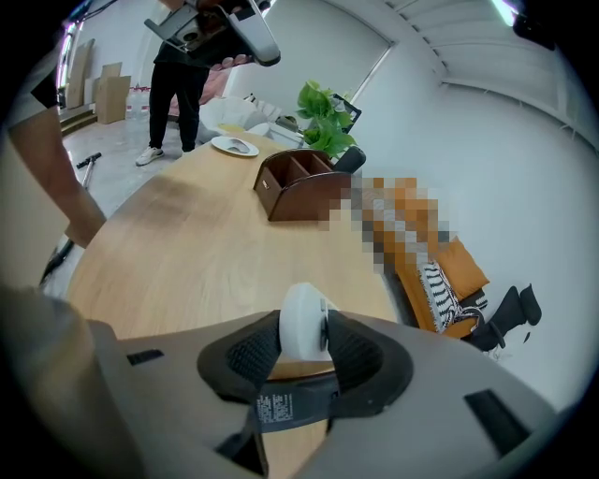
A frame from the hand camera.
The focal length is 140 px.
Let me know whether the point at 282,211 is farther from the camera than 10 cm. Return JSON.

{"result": true}

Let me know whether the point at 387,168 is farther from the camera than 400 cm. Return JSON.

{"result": false}

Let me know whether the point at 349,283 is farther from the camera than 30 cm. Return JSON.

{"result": false}

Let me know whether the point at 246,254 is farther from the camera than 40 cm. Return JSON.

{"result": false}

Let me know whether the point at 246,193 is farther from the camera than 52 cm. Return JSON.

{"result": false}

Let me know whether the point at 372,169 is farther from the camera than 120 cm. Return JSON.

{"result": true}

